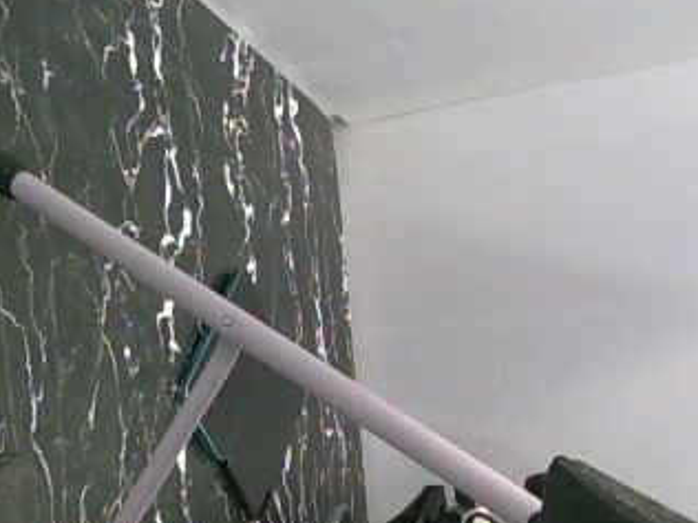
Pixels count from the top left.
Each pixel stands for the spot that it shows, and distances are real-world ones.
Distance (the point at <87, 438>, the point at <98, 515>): 4 cm.
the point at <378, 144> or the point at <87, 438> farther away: The point at <378, 144>.
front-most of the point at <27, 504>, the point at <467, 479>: The point at <27, 504>.
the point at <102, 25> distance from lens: 55 cm.
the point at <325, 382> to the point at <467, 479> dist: 7 cm.
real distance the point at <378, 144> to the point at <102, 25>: 48 cm.
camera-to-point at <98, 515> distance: 45 cm.
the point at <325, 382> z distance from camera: 33 cm.
